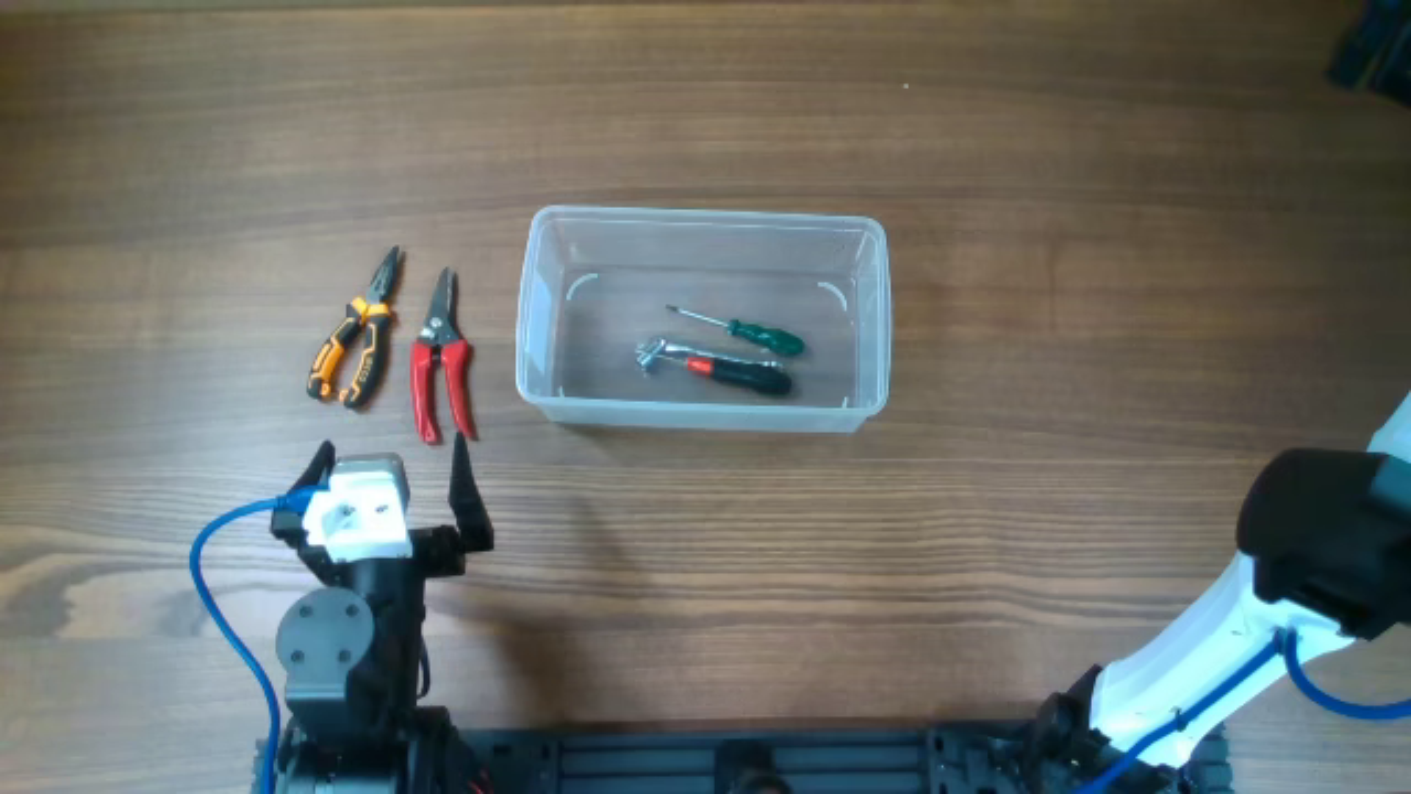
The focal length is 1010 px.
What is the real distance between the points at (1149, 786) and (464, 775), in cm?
47.9
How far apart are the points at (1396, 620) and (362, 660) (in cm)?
55.3
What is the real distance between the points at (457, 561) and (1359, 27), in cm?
68.3
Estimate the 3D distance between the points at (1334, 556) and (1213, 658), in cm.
12.4
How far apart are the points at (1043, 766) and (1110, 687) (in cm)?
10.3
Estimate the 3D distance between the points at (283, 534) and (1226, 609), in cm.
60.4
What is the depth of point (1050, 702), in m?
0.733
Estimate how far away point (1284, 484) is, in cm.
52.5
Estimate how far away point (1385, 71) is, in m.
0.610
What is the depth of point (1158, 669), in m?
0.630
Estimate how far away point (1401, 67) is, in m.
0.608
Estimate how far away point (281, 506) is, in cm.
69.5
